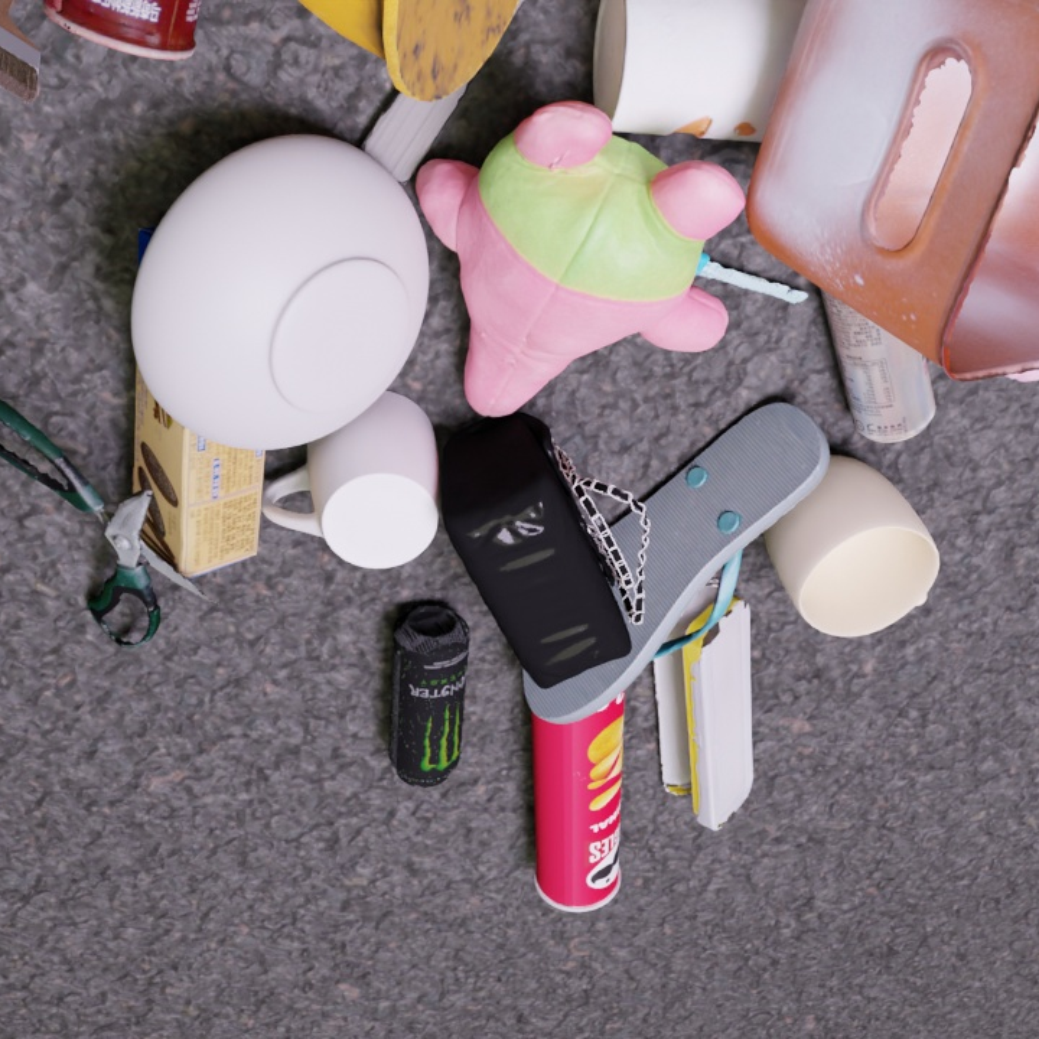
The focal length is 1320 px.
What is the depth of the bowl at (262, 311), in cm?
70.2
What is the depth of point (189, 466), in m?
0.734
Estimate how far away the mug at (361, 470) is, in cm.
80.3
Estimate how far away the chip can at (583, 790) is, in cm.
99.3
